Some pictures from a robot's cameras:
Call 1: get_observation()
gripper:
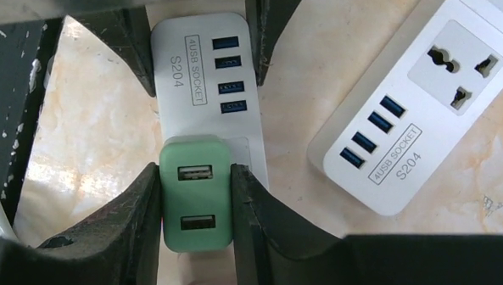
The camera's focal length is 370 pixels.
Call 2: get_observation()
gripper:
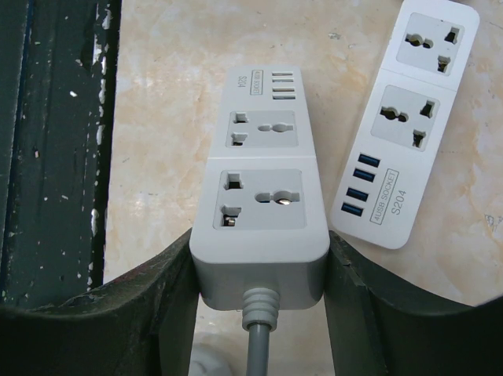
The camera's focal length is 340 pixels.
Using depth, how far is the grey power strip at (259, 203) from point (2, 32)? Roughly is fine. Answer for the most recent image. Somewhere around 273 mm.
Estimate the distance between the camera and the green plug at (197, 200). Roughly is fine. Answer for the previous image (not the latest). Looks like 131 mm.
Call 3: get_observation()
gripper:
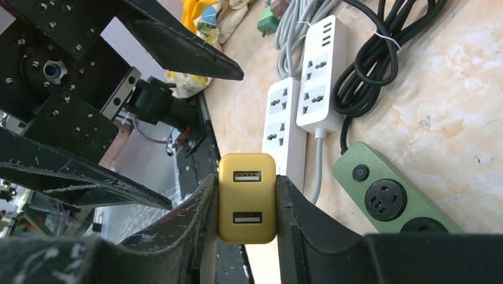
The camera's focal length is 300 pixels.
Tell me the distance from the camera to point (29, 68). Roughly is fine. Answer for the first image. Maybe 189 mm.
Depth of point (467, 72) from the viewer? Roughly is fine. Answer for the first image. 183 mm or so.
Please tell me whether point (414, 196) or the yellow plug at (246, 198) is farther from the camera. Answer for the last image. That's point (414, 196).
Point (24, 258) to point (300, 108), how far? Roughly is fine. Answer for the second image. Looks like 214 mm.
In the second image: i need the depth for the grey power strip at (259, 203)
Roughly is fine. About 128 mm from the camera.
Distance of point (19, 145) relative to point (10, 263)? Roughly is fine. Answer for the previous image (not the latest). I'd say 84 mm.
